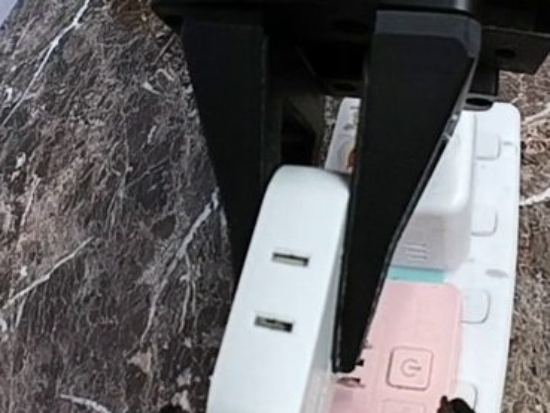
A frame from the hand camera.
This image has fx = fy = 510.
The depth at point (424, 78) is 90 millimetres.
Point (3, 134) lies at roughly 422 millimetres from the camera.
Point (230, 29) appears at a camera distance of 101 millimetres.
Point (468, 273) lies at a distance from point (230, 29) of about 162 millimetres.
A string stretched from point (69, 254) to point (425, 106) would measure 296 millimetres.
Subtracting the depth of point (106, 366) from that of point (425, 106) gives -190 millimetres.
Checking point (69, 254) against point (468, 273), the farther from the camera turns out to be point (69, 254).
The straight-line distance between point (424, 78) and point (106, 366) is 258 millimetres.
